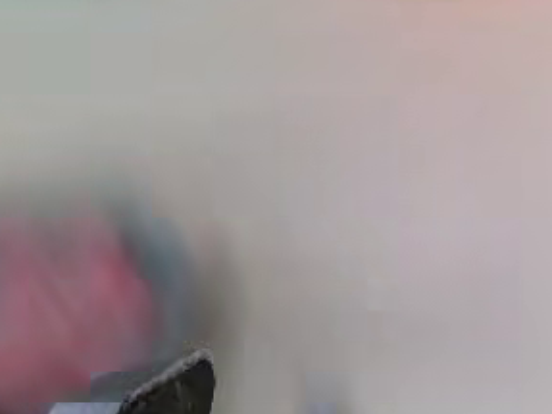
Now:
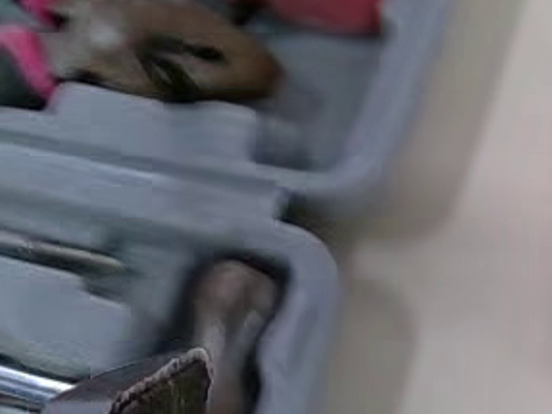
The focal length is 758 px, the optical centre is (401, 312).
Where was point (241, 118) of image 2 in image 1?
out of view
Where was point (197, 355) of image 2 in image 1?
on the gripper
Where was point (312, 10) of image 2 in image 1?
out of view
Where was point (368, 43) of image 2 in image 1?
out of view
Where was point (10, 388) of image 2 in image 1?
out of view
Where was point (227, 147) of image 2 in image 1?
out of view
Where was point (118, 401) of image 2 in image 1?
on the gripper
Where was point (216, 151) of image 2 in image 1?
out of view
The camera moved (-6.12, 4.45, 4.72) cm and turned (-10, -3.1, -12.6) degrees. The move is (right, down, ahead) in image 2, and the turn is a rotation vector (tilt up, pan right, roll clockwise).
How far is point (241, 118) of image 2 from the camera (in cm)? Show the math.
In image 1: out of view, so can't triangulate
Depth by eye ≈ 16.9 cm
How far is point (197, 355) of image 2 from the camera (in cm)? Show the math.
In image 1: it moves with the camera, so can't triangulate
Depth by eye ≈ 10.2 cm
